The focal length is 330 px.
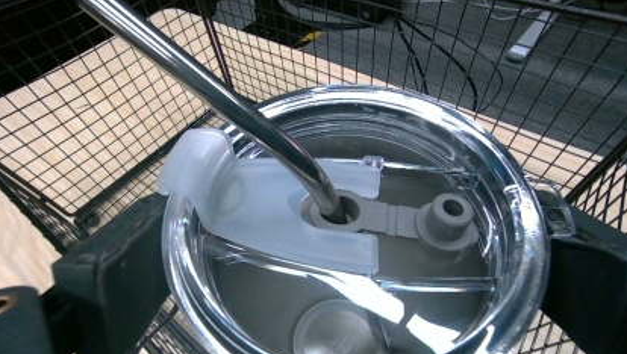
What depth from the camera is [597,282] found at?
0.065 meters

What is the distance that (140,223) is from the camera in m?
0.069

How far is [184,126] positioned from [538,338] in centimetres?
35.9

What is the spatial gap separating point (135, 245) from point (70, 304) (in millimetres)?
14

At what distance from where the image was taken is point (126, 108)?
385 millimetres

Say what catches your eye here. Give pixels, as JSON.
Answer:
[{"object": "metal straw", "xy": [206, 80]}, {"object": "clear lid", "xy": [439, 141]}]

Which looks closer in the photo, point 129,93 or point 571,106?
point 129,93

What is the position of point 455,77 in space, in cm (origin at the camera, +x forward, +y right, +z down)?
(129.4, 55.9, -39.1)

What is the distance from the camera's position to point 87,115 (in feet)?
1.251

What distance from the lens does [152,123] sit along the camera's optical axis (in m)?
0.364

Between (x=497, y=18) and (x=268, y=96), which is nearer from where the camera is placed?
(x=268, y=96)

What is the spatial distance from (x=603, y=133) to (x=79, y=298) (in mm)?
1475

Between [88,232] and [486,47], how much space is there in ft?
5.212

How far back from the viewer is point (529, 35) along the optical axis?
4.590 feet

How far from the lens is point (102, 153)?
0.342 metres

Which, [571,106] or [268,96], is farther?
[571,106]

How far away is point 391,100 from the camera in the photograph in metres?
0.115

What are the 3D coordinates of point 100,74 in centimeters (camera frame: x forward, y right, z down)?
(43.2, -28.0, -13.5)
